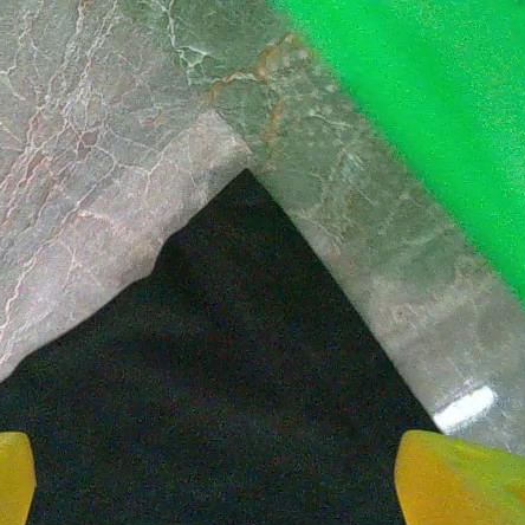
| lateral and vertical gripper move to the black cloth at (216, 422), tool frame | 0.1 cm to the right / 3.6 cm down |
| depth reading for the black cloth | 15.2 cm |
